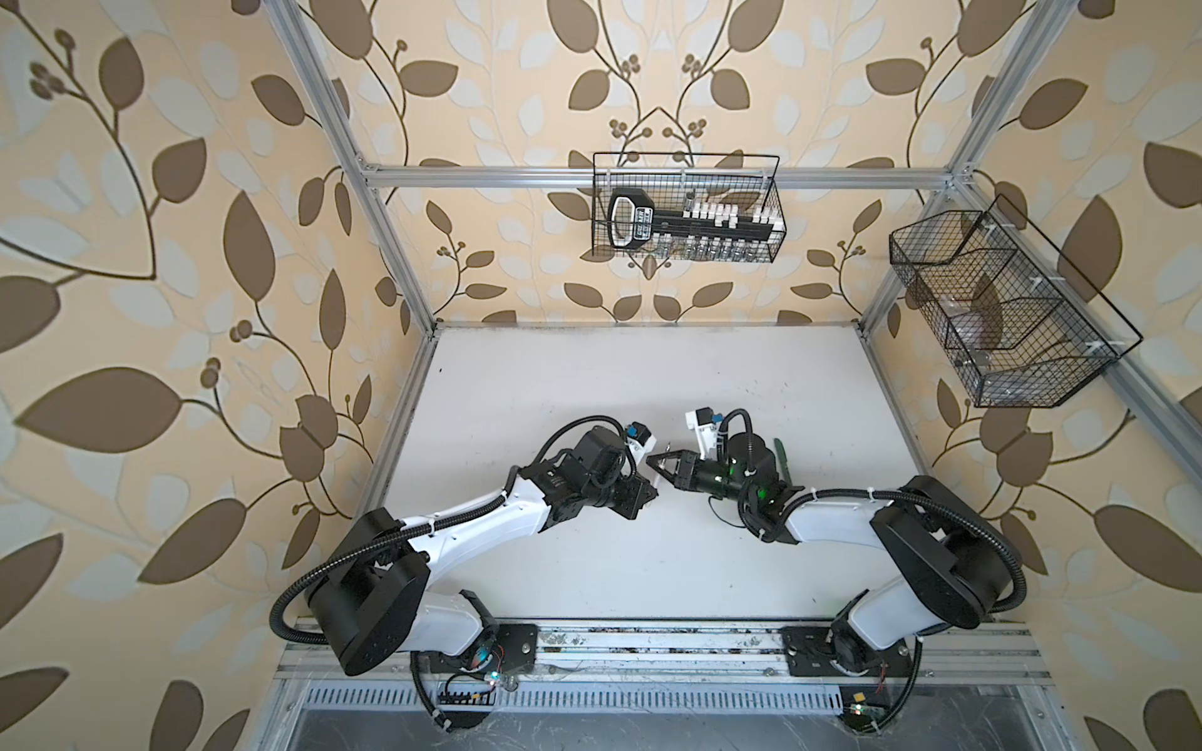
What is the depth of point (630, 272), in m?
1.131
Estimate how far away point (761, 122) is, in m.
0.870
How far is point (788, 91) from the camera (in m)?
0.822
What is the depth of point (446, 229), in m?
1.048
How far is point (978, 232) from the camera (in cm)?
84.1
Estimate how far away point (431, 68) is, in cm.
80.8
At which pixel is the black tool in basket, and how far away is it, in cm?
(633, 223), 85.4 cm
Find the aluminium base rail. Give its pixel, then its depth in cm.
(584, 668), 73.8 cm
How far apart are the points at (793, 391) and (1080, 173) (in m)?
0.599
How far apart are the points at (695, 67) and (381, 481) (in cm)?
101.2
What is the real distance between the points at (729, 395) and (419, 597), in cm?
79.8
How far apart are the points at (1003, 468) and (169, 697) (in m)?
1.293
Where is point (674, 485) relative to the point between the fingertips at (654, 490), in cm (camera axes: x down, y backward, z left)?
-2.4, 6.0, -2.9
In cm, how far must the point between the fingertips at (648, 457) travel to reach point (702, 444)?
11.1
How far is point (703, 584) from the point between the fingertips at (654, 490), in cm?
18.7
